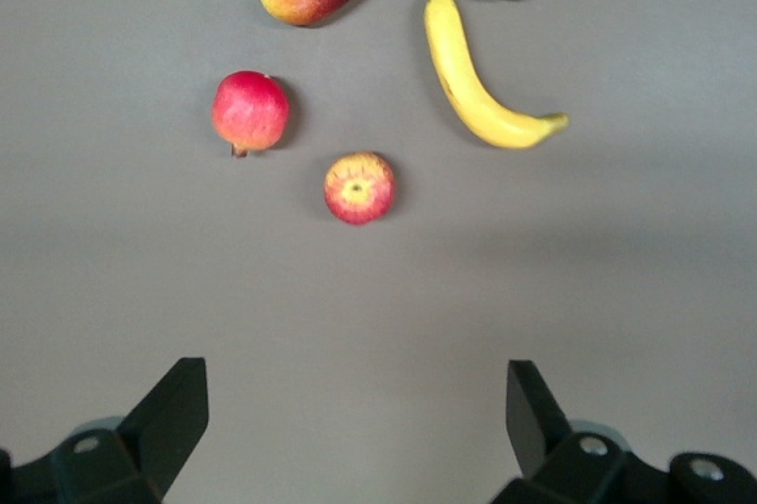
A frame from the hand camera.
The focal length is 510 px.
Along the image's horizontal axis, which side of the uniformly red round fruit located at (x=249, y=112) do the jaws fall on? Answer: right
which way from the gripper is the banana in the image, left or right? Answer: right
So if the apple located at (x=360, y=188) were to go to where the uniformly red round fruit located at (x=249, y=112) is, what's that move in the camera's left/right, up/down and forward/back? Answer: left 10.5cm / up 7.3cm / back 1.5cm
